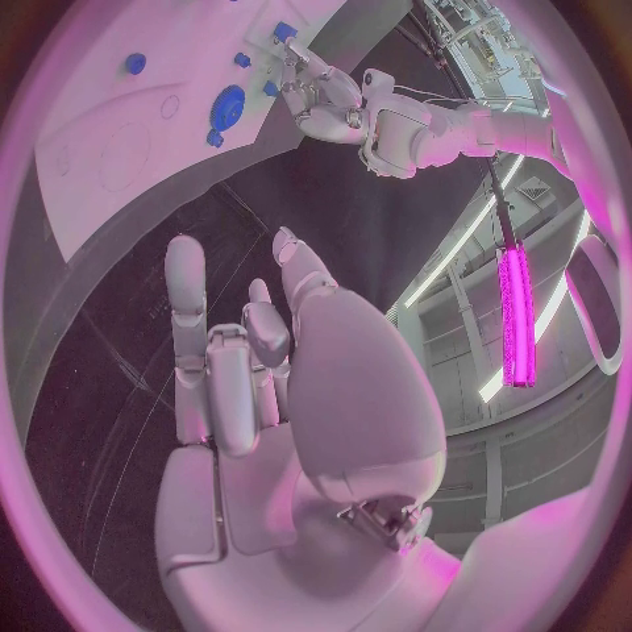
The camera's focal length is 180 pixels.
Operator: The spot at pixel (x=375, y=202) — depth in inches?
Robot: approx. 38.4 inches
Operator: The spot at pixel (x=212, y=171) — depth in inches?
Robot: approx. 10.7 inches
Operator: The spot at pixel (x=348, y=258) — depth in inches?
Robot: approx. 45.9 inches
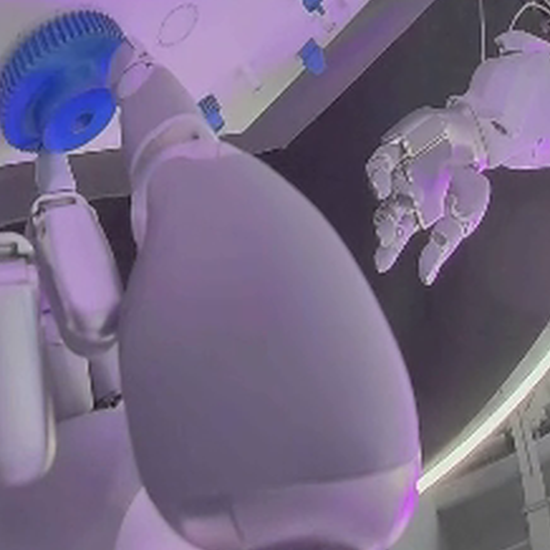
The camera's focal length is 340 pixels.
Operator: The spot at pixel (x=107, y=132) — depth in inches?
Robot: approx. 6.8 inches
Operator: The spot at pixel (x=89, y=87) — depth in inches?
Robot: approx. 3.8 inches
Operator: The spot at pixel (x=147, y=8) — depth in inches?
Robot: approx. 4.5 inches
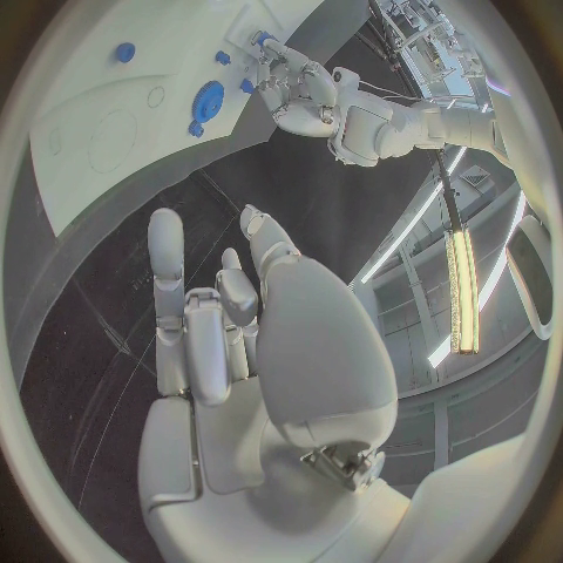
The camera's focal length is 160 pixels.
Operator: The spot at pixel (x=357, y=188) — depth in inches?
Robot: approx. 38.8 inches
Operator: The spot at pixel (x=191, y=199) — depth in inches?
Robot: approx. 29.0 inches
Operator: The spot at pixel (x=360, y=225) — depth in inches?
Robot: approx. 44.0 inches
